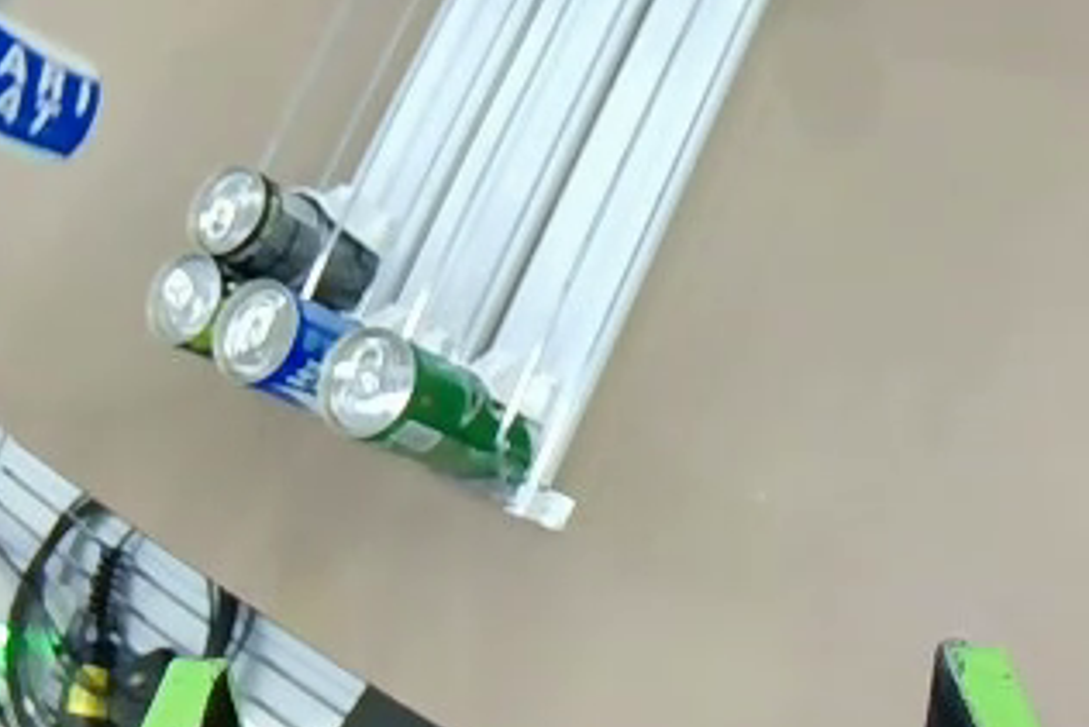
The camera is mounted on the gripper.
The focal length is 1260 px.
Input: Could you tell me whether the green aluminium can near (394, 394) would fit into a gap 2 centimetres wide?
Output: no
